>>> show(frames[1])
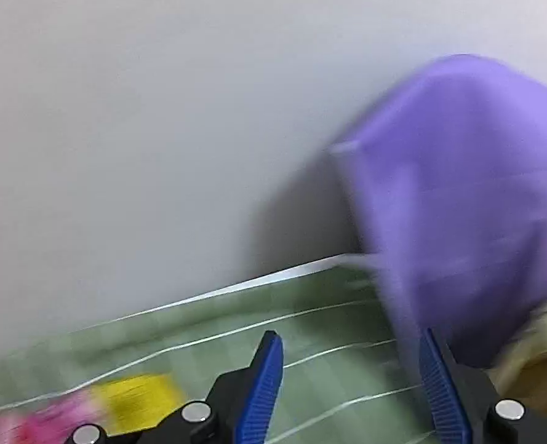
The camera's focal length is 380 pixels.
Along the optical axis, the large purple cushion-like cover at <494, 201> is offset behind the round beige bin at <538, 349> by 3.0 in.
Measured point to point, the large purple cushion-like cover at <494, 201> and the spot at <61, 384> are 16.5 in apart.
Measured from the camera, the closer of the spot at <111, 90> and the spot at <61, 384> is the spot at <111, 90>.
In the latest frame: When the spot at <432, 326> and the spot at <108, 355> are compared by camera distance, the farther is the spot at <432, 326>.
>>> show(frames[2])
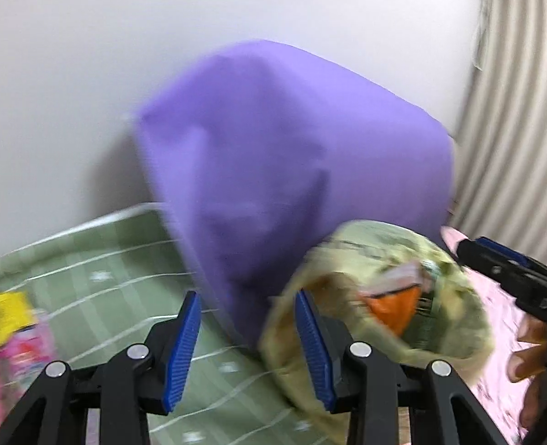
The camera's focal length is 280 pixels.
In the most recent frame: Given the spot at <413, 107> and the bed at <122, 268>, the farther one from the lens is the spot at <413, 107>.
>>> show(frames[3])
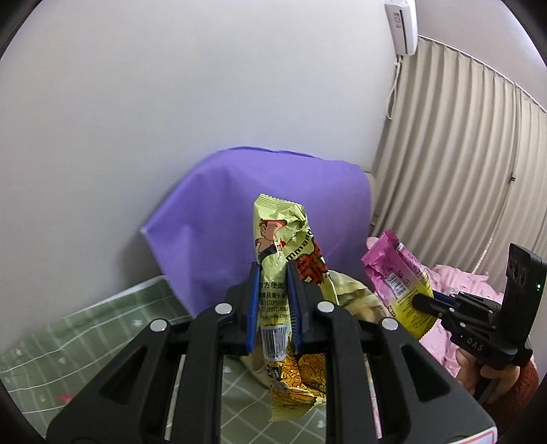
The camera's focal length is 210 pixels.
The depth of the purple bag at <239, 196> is 13.3 in.
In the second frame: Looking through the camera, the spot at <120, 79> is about 8.8 in away.
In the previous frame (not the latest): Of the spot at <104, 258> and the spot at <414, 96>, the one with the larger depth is the spot at <414, 96>.
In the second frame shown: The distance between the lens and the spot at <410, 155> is 20.3 in.
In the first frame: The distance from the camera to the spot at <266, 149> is 11.5 in.
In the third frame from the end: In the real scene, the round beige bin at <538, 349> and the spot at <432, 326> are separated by 4.3 in, point to point.
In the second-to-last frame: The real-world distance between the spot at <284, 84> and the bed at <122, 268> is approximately 11.1 in.
